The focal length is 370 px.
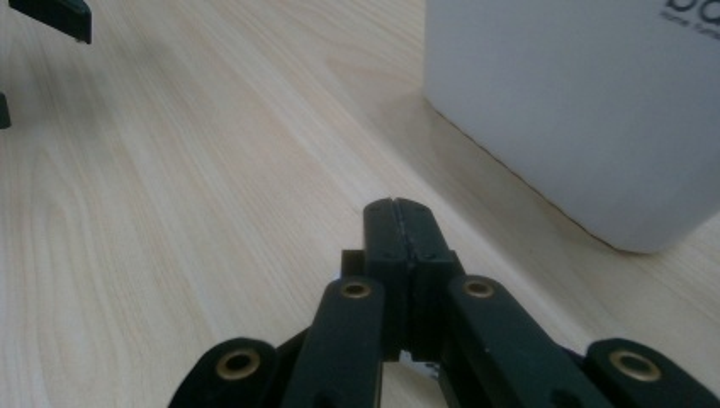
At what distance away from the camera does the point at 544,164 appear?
158mm

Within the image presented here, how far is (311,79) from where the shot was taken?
0.230 meters

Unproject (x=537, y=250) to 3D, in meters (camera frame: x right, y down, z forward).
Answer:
(0.076, 0.020, 0.158)

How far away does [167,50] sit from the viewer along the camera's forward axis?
0.845ft

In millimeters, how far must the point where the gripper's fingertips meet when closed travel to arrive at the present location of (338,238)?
59

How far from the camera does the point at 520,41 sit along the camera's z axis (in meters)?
0.135

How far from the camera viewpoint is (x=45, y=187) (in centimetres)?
19.7

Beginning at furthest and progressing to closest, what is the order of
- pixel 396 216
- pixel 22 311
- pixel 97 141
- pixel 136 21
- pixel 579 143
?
pixel 136 21
pixel 97 141
pixel 22 311
pixel 579 143
pixel 396 216

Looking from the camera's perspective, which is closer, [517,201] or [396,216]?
[396,216]

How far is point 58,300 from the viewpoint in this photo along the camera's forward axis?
0.161m

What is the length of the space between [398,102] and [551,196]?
96 mm

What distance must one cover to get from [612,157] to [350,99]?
0.137 m

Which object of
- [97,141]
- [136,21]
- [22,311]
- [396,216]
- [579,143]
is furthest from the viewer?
[136,21]

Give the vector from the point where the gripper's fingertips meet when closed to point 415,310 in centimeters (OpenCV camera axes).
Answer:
(0.3, 1.6, -3.5)

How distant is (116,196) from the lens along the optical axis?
0.623 feet

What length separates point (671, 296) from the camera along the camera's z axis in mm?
144

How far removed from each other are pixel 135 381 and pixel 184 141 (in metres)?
0.124

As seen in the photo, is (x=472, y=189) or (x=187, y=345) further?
(x=472, y=189)

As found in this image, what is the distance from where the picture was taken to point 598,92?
11.7 cm

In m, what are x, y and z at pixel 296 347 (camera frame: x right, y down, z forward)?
(-0.011, 0.025, 0.064)

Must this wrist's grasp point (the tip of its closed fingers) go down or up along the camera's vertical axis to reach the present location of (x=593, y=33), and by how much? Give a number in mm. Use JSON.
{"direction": "up", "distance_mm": 57}

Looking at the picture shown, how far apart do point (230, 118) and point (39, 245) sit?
11.2 centimetres

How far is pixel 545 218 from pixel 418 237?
4.17 inches

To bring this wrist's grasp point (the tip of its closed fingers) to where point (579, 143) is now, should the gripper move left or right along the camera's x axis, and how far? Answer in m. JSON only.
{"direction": "right", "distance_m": 0.073}

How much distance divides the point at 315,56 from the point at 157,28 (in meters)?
0.131

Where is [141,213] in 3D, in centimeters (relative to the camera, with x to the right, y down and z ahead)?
(-10.8, 0.5, 18.3)

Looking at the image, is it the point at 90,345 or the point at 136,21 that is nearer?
the point at 90,345
